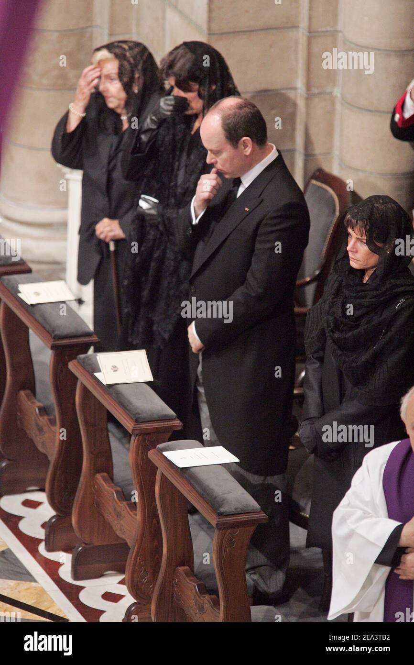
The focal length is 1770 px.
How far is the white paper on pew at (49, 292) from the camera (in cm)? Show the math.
Endpoints: (17, 295), (70, 290)
Physical size ≈ 27.8 cm
Size in pixels = sqrt((70 - 17)^2 + (295 - 290)^2) = 53 px
Depth = focal length * physical size / size in pixels = 1770 * 27.8 / 53 = 928.4 cm
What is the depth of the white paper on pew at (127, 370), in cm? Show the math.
Endpoints: (95, 375), (151, 371)
Physical size ≈ 24.3 cm
Size in pixels = sqrt((151 - 95)^2 + (375 - 371)^2) = 56 px
Depth = focal length * physical size / size in pixels = 1770 * 24.3 / 56 = 768.1 cm
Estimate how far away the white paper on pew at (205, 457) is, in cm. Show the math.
Endpoints: (162, 452), (239, 460)
Physical size ≈ 27.4 cm
Size in pixels = sqrt((239 - 162)^2 + (460 - 452)^2) = 77 px
Depth = focal length * physical size / size in pixels = 1770 * 27.4 / 77 = 629.8 cm
